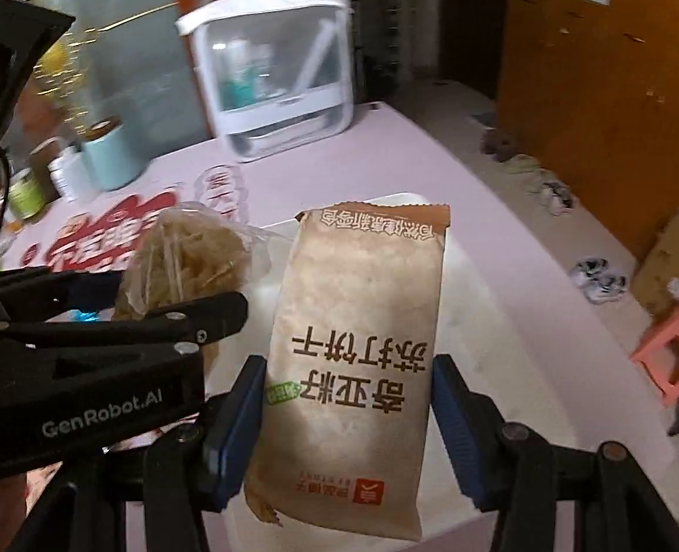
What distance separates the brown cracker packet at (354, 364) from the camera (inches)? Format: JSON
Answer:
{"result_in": 4.3}
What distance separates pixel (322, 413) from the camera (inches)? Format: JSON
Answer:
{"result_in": 4.1}
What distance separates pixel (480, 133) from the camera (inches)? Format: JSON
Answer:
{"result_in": 82.1}
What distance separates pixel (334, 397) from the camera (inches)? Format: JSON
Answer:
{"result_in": 4.2}
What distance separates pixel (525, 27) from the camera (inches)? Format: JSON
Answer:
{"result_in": 55.0}
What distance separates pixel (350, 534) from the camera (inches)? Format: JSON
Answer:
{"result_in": 9.2}
